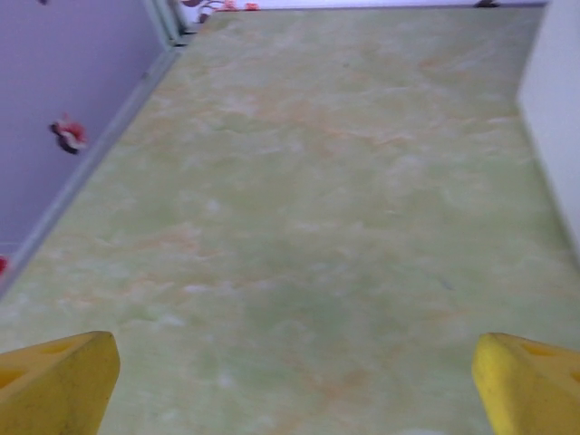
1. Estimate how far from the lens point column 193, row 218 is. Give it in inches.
11.1 in.
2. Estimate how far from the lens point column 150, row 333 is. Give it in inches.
9.1 in.
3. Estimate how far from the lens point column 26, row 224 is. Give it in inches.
13.8 in.
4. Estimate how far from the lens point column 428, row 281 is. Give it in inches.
8.9 in.
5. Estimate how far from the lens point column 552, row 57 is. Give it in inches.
9.4 in.
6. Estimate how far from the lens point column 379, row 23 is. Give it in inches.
16.0 in.
